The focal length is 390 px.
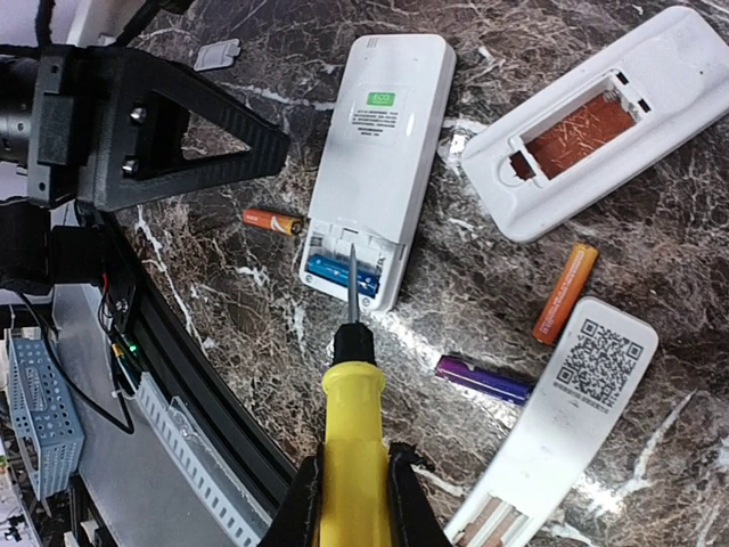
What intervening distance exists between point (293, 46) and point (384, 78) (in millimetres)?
98

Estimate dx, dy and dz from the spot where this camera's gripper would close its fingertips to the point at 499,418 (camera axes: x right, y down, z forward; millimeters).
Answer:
(65, 13, 66)

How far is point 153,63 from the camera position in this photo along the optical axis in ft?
0.393

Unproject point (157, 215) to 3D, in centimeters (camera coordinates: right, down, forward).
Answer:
(-17.4, -5.2, 31.5)

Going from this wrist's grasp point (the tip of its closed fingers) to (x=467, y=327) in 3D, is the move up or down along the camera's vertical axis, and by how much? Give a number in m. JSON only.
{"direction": "up", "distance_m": 0.028}

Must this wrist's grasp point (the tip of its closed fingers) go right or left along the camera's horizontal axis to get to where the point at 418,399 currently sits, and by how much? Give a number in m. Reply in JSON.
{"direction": "right", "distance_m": 0.031}

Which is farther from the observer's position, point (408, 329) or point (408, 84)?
point (408, 329)

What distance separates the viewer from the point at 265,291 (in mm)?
237

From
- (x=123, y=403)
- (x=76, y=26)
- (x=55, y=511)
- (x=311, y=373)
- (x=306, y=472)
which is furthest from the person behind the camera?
(x=55, y=511)

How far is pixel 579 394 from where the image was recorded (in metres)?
0.123

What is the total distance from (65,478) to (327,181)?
0.715 metres

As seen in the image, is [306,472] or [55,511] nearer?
[306,472]

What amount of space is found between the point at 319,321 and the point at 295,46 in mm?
178

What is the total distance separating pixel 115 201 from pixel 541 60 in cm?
19.3

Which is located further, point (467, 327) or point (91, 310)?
point (91, 310)

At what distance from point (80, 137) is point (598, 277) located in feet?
0.690

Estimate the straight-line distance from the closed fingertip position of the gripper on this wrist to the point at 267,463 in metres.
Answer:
0.175

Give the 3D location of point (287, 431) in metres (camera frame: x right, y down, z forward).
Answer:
(-0.041, 0.098, 0.229)

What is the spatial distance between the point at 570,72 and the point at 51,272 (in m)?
0.425

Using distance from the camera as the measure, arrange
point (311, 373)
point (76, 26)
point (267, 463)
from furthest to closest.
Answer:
point (267, 463)
point (311, 373)
point (76, 26)

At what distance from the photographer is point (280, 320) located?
23.1 cm

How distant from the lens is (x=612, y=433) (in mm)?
131

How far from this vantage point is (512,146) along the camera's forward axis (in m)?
0.136

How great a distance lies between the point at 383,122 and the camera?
0.563 ft

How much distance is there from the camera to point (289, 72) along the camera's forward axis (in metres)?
0.228

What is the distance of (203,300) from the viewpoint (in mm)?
275

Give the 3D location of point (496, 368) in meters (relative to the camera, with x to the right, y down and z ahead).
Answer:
(0.063, 0.042, 0.161)
